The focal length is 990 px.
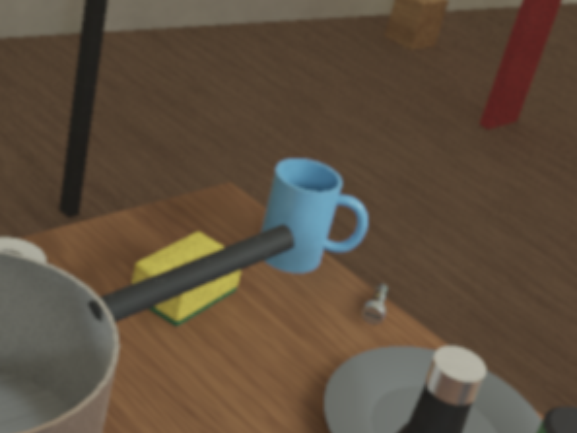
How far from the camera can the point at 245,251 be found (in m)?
0.781

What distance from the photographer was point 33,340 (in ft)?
2.553

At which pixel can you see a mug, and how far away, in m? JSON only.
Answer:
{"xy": [307, 212], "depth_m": 0.979}

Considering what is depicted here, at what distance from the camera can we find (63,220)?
250.8cm

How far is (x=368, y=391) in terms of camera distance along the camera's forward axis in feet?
2.848
